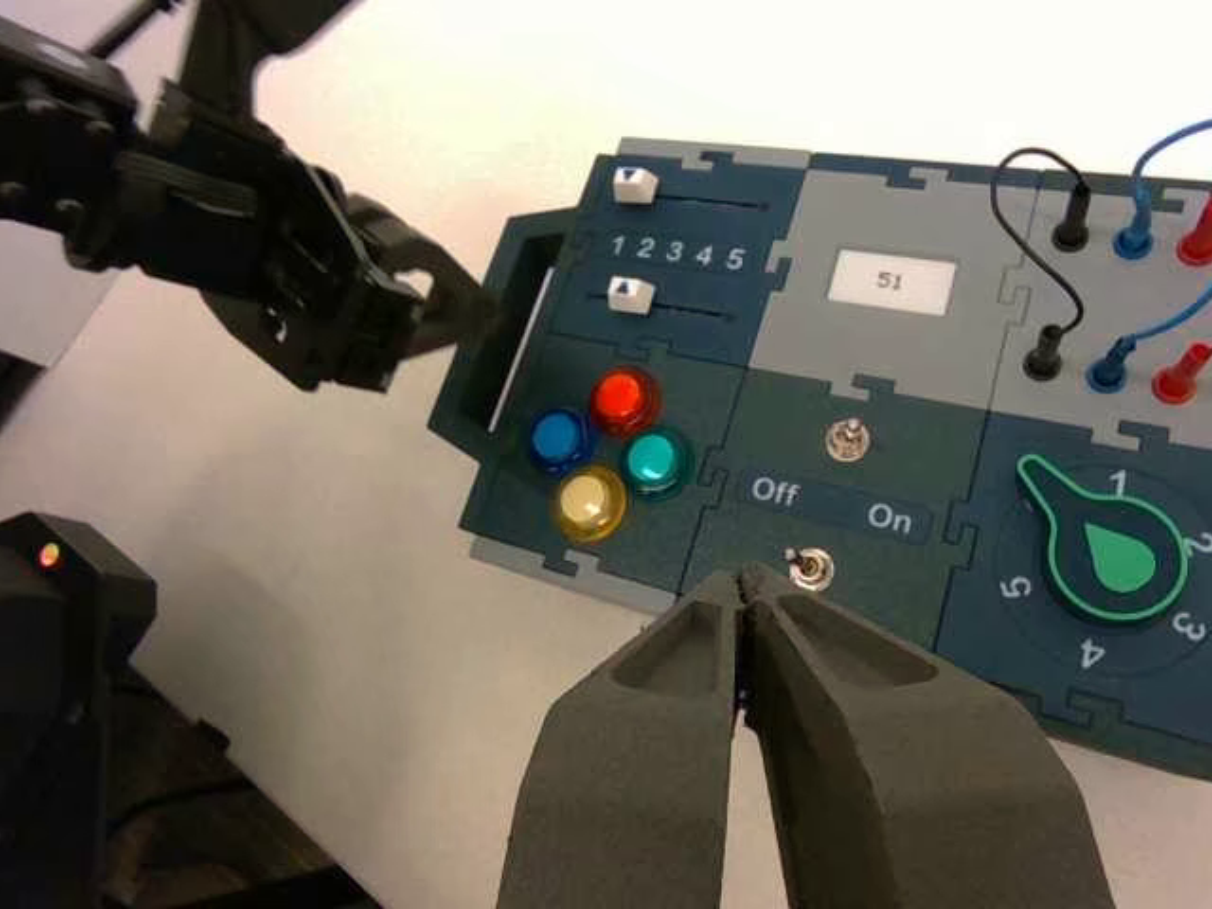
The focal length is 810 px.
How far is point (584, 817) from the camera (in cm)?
7.0
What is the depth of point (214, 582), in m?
0.506
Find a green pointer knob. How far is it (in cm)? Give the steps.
Pixel: (1118, 553)
Opposite edges: (1068, 603), (1113, 495)
Apparent size = √((1113 − 1068)² + (603 − 495)²) = 117 px
Physical size ≈ 4.0 cm
Depth = focal length × physical size / apparent size = 810 × 4.0 / 117 = 27.7 cm
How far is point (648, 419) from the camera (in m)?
0.351
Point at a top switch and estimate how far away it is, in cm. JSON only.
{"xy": [633, 178], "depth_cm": 37.8}
